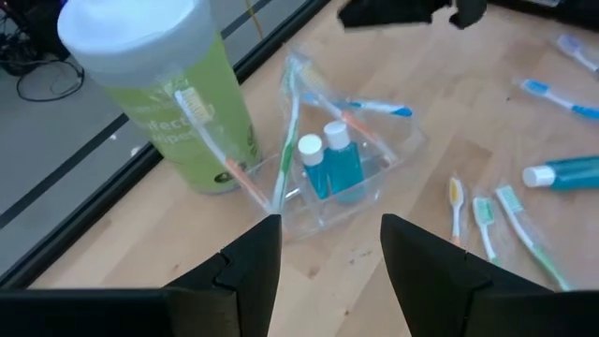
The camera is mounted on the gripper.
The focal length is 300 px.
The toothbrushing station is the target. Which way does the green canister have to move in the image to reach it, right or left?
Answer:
right
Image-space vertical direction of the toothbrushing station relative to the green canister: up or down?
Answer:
down
